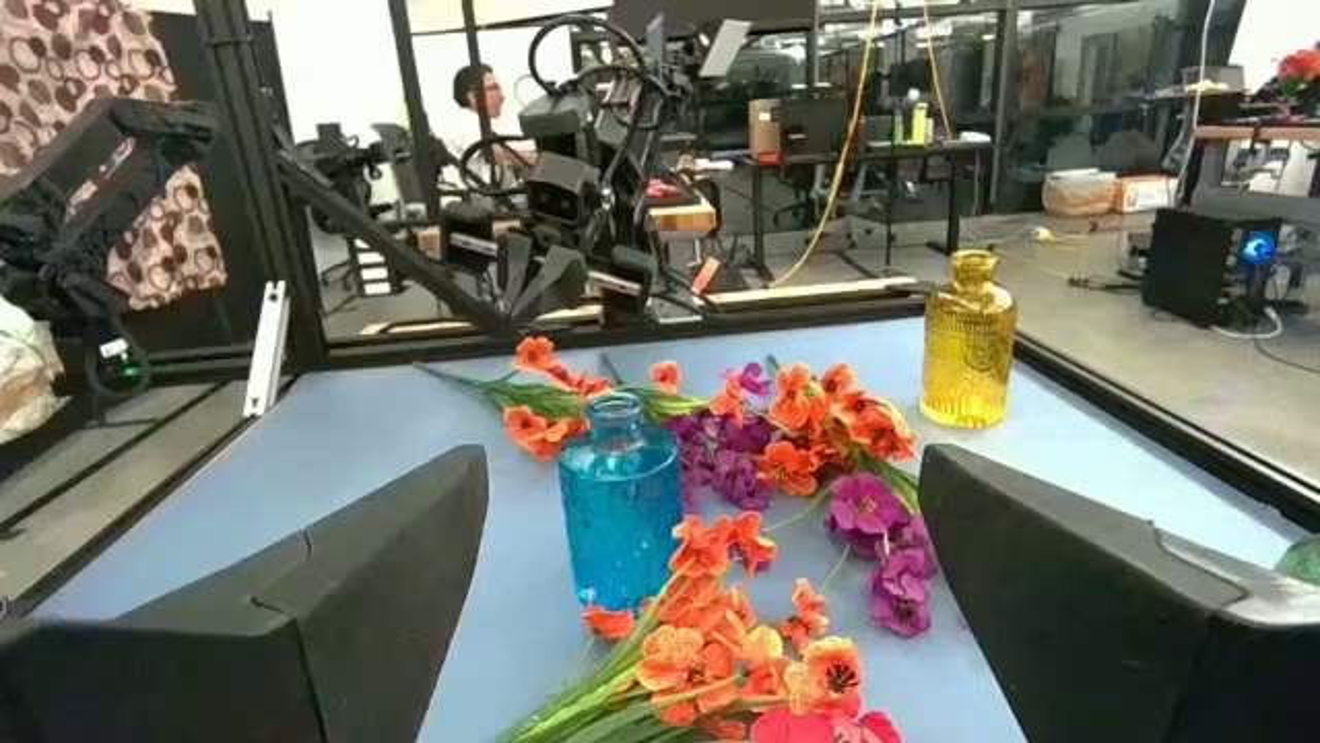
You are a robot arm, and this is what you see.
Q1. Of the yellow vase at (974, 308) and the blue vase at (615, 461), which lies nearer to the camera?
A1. Between the yellow vase at (974, 308) and the blue vase at (615, 461), the one closer to the camera is the blue vase.

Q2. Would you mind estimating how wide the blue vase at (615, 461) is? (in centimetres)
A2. The width of the blue vase at (615, 461) is 5.9 cm.

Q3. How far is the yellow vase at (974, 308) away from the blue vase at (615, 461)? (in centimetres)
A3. The straight-line distance between the yellow vase at (974, 308) and the blue vase at (615, 461) is 31.3 cm.

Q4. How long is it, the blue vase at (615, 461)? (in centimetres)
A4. Judging from the image, the blue vase at (615, 461) is about 10.7 cm long.

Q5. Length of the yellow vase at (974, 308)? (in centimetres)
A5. The span of the yellow vase at (974, 308) along its longest direction is 13.3 cm.

